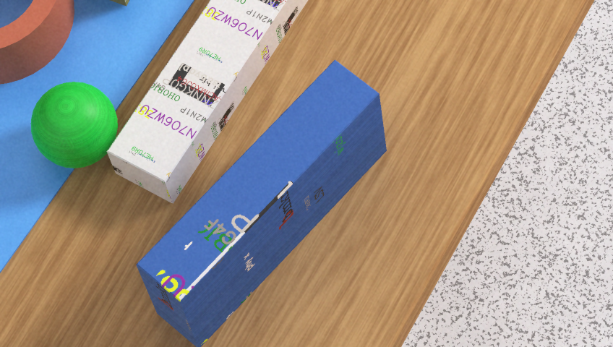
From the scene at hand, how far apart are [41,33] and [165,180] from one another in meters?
0.139

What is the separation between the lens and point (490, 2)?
4.768ft

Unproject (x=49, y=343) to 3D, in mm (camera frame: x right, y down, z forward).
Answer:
(-165, 109, 1380)

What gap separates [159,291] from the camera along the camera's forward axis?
131.6 centimetres

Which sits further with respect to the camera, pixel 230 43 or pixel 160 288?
pixel 230 43

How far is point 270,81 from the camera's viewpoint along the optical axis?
144.3 cm

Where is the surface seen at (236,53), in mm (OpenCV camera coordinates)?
(-46, -79, 1413)

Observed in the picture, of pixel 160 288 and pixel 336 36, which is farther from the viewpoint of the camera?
pixel 336 36

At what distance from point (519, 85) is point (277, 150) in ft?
0.633

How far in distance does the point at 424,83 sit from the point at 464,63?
0.030 metres

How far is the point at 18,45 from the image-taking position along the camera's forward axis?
4.660 ft

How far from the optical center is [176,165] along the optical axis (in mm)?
1385

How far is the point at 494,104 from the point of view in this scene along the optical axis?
1422 millimetres

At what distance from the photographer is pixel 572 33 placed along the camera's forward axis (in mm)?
1457

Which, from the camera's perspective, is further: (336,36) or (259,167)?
(336,36)

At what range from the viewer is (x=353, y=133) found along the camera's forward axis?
4.413 feet

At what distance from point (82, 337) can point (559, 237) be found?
758 mm
